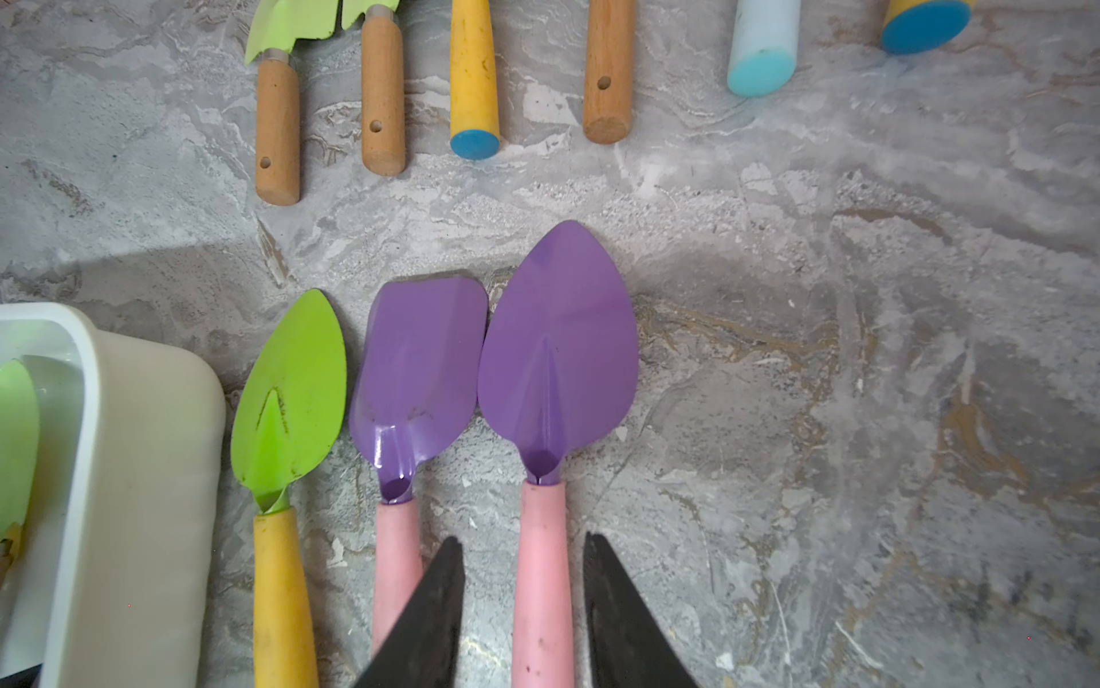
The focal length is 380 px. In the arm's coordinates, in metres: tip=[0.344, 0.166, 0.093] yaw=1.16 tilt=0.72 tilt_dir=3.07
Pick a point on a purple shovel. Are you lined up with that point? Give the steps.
Purple shovel: at (560, 356)
Going straight down, the gripper lands at: (571, 511)
Error right in the picture ≈ -0.004 m
Error up in the picture ≈ 0.056 m
Picture right, in the arm's axes = (cos(yaw), sin(yaw)) = (cos(1.16), sin(1.16)) = (0.399, 0.917)
Picture up, in the arm's axes = (-sin(yaw), cos(yaw)) = (-0.917, 0.399)
Move = error right * picture right + error up * picture up = -0.004 * (0.399, 0.917) + 0.056 * (-0.917, 0.399) = (-0.053, 0.019) m
New position = tip + move = (0.344, 0.166) + (-0.053, 0.019) = (0.291, 0.185) m
Distance to move = sqrt((-0.053)^2 + 0.019^2) = 0.056 m
Lined up (within 0.02 m)? 0.056 >= 0.02, so no
